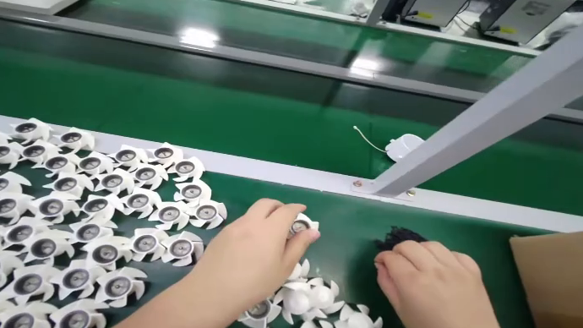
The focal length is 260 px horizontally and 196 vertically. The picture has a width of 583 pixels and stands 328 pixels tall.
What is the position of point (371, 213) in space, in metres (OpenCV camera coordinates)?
(0.104, 0.087, 0.356)

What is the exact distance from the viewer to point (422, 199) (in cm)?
36.8

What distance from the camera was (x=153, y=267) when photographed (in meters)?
0.26

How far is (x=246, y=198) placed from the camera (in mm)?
333

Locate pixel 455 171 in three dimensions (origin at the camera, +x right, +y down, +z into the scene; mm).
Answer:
(791, 51, 1343)

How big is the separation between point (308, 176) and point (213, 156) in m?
0.13

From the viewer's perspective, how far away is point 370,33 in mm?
771

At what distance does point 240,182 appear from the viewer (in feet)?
1.11

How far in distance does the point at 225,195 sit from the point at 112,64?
1.509ft

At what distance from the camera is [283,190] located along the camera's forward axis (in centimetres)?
34.8

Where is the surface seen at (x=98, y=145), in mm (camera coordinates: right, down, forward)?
(-256, -31, 326)

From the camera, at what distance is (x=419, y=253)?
0.26 metres

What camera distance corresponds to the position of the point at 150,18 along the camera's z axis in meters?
0.58

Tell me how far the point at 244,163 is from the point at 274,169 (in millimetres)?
40

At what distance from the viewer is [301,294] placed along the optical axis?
0.25 meters
